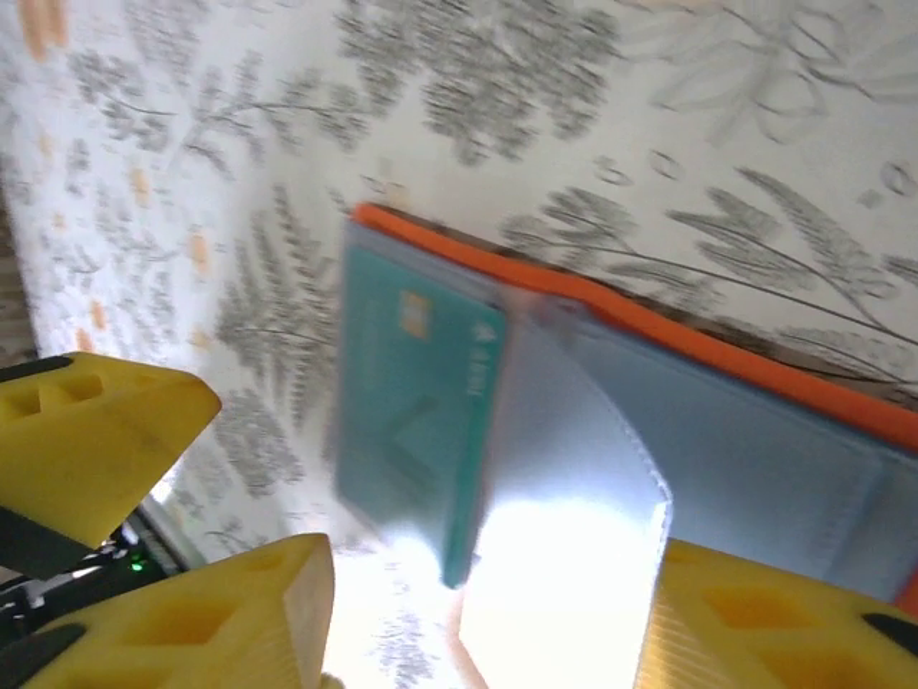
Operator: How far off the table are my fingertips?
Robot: 0.045 metres
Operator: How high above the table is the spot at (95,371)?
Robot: 0.064 metres
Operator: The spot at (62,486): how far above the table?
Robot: 0.078 metres
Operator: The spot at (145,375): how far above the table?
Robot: 0.055 metres
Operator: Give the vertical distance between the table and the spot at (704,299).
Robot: 0.000 metres
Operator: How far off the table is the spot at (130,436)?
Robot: 0.062 metres
